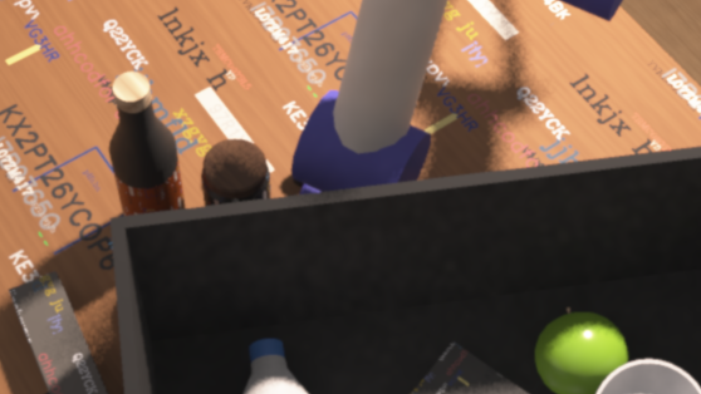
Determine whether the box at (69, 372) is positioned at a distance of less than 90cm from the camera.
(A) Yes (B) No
(B)
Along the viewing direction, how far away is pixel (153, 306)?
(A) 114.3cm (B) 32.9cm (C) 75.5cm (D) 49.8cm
(A)
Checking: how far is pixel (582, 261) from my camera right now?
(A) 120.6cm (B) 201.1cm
(A)
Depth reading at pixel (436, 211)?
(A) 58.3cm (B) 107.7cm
(B)
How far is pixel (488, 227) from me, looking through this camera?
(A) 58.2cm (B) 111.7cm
(B)
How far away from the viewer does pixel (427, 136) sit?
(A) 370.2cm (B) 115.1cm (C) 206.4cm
(B)
